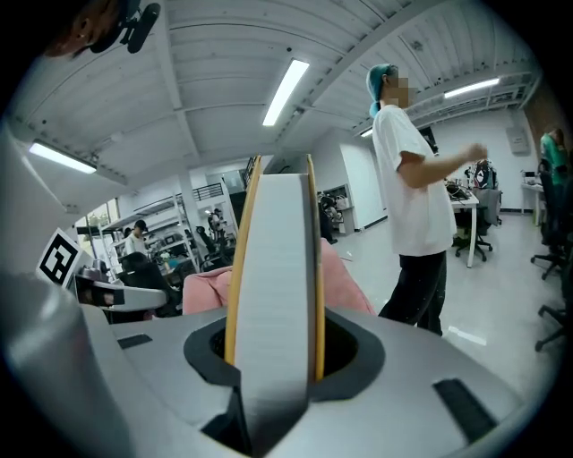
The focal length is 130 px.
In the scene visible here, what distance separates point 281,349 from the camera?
0.064 metres

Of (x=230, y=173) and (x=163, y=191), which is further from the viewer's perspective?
(x=230, y=173)

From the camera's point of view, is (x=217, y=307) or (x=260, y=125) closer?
(x=217, y=307)

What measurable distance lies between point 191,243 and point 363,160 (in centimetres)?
486.1

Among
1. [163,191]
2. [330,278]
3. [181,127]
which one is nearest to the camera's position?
[330,278]

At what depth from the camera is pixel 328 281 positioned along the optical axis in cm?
44.2

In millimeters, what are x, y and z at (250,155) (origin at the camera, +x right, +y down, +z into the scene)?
(-863, -1885, 2925)

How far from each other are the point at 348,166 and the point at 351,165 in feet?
0.384

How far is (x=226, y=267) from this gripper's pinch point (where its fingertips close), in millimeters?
517

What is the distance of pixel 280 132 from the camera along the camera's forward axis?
271.5 centimetres

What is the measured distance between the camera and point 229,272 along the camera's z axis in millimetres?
530

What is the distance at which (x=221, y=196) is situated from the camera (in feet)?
14.585

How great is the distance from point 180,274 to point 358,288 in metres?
2.025

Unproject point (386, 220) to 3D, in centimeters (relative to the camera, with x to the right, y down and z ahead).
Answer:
(307.8, -39.8, 358.6)

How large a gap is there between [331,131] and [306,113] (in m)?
1.466

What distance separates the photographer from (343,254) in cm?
245.4

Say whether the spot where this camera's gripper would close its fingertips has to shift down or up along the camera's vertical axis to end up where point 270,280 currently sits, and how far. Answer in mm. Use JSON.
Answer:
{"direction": "up", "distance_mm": 23}

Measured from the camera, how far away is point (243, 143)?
2734 mm

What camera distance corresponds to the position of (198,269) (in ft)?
7.346

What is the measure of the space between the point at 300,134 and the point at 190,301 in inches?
147.78

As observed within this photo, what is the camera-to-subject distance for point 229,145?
2608 mm

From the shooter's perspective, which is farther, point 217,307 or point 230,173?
point 230,173

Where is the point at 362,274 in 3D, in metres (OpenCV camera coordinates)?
(1.072, 0.576, 1.716)

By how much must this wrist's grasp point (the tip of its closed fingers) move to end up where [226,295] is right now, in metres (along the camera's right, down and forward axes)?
(-0.223, 0.189, 0.367)

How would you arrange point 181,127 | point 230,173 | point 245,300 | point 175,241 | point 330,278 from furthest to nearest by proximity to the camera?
point 230,173 > point 175,241 > point 181,127 > point 330,278 > point 245,300

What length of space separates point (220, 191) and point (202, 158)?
201.0 centimetres

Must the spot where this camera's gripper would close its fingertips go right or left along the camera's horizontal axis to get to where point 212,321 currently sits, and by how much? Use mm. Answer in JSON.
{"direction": "left", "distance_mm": 37}
